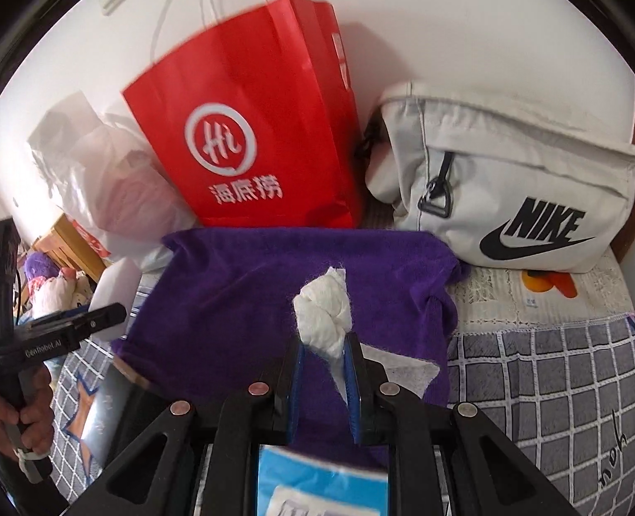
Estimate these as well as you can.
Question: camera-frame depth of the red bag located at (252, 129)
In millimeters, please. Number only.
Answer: 212

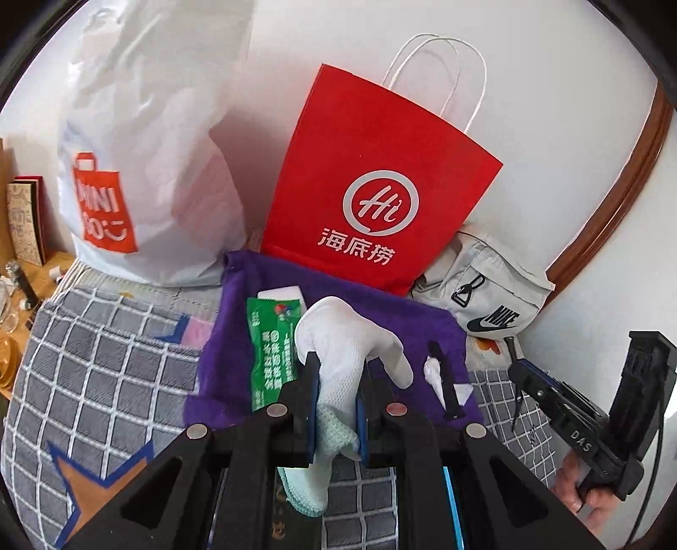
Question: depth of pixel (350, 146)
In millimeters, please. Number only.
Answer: 221

